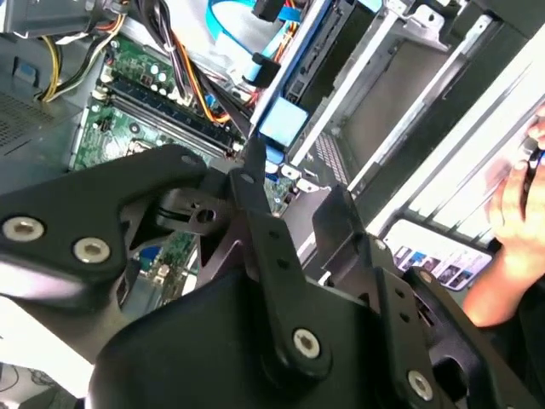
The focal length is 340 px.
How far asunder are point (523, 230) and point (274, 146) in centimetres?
33.8

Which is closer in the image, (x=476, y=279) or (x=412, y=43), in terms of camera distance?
(x=412, y=43)

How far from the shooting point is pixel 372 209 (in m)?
0.227

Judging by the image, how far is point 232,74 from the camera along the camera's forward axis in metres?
0.299

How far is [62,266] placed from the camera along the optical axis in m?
0.061

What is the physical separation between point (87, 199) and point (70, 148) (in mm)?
367

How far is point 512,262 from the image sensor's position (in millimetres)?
436

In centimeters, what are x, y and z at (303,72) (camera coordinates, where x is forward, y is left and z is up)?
(20.5, -2.0, 7.9)

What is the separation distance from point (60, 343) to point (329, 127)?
0.343 m

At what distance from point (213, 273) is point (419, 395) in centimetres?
6.2

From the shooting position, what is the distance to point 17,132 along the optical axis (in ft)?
0.947

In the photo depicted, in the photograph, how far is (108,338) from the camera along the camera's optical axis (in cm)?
6.5

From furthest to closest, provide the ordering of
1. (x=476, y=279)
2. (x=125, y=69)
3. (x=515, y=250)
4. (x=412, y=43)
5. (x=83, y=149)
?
(x=476, y=279) > (x=515, y=250) > (x=83, y=149) > (x=125, y=69) > (x=412, y=43)

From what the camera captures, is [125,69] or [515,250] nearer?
[125,69]

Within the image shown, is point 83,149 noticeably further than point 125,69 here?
Yes

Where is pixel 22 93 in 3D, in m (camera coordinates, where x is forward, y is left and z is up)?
(0.337, 0.251, 0.110)

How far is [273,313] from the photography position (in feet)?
0.224

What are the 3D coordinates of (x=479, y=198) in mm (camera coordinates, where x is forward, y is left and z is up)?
(420, -262, 4)

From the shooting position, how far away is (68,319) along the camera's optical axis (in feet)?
0.210

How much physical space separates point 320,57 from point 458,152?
27.0 cm

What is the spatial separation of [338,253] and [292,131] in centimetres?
11.0

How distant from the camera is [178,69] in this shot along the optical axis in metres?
0.283

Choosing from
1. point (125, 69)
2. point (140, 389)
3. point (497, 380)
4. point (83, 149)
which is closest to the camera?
point (140, 389)
